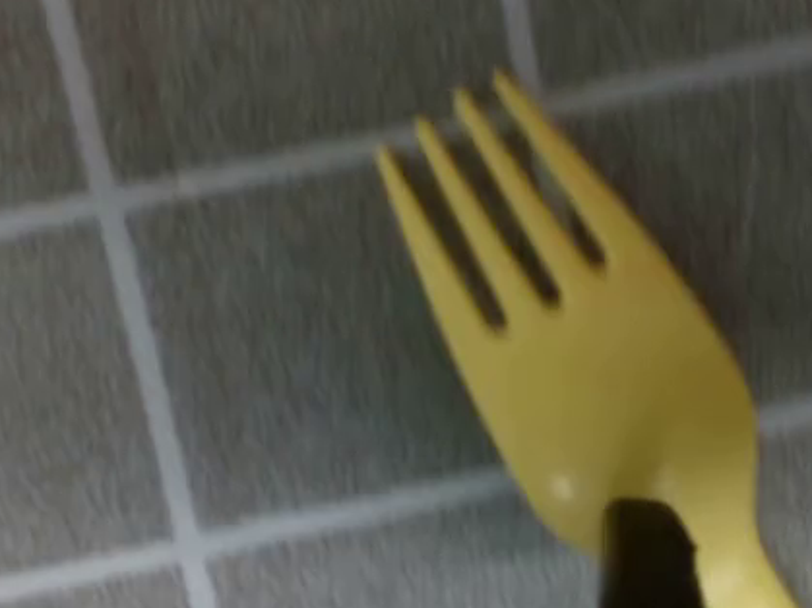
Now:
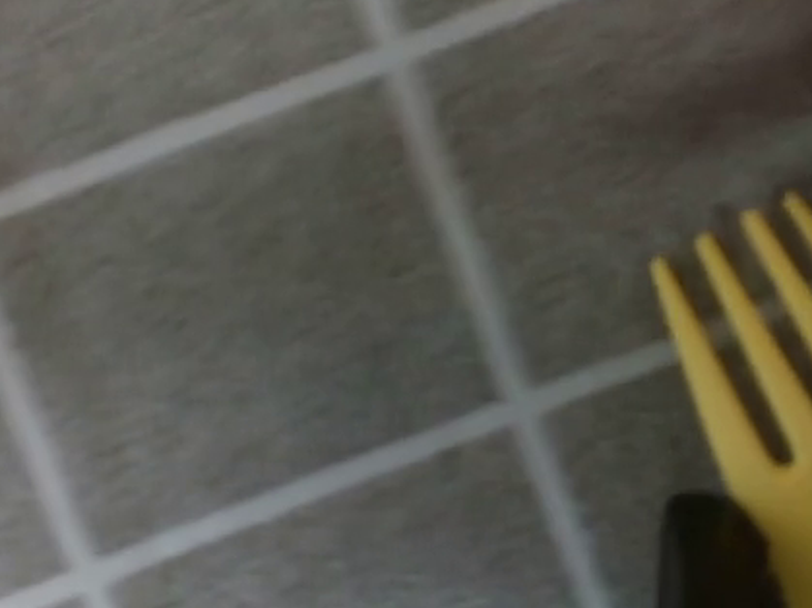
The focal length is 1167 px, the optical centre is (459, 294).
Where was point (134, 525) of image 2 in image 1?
[156, 156]
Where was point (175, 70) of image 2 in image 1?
out of view
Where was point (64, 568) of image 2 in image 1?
[84, 184]
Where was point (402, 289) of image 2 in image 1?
out of view
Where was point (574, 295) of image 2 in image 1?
[601, 12]
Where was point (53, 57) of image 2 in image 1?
out of view
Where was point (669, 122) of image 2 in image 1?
out of view
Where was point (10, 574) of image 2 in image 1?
[31, 181]
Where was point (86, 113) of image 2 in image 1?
out of view
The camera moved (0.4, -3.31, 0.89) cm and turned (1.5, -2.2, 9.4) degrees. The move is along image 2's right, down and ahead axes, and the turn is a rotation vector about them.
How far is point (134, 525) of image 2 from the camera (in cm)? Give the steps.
In image 1: (156, 156)
Lens distortion: small
Without the rotation = (156, 156) rotated by (-1.5, 2.2, -9.4) degrees = (188, 235)
Disparity in y = 235 - 525 = -290 px
Pixels from centre = 235 - 294 = -59 px
Depth = (focal length · move down - pixels from centre · move ahead) / disparity = (1167 · (-3.31) - (-59) · 0.89) / (-290) = (-3862.77 - (-52.51)) / (-290) = -3810.26 / (-290) = 13.1 cm
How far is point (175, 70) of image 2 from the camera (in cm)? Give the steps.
In image 1: out of view, so can't triangulate
Depth ≈ 13.1 cm
